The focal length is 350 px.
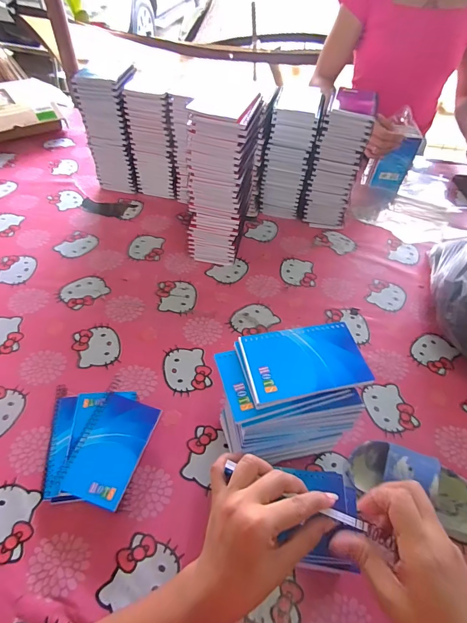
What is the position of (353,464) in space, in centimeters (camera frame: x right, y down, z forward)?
(16.3, 20.8, 47.6)

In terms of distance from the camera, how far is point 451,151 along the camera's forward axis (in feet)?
5.211

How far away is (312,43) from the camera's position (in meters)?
1.374

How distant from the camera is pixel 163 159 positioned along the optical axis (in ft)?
2.547

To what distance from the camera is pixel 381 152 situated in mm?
881

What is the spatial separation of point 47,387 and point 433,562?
507 millimetres

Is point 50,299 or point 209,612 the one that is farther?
point 50,299

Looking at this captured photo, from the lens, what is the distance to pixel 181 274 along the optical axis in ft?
2.285

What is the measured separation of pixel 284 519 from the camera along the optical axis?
275 millimetres

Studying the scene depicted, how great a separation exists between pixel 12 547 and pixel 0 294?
417 mm

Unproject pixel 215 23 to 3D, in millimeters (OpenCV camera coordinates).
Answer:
(-71, -1153, 1407)

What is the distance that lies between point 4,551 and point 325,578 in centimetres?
36.7

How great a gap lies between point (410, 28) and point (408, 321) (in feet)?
2.674

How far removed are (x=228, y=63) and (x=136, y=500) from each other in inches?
65.68

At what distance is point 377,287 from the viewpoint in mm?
709

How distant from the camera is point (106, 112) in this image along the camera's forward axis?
71.7cm

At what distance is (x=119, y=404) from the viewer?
19.29 inches

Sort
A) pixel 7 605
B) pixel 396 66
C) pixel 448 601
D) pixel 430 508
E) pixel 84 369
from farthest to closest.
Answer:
pixel 396 66, pixel 84 369, pixel 7 605, pixel 430 508, pixel 448 601

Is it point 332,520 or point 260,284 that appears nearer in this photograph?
point 332,520

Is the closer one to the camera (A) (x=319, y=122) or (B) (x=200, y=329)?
(B) (x=200, y=329)

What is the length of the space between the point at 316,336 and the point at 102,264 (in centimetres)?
48.4

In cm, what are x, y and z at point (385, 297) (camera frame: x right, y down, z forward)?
(29.9, -2.8, 69.1)

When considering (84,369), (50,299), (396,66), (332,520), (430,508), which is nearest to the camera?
(430,508)
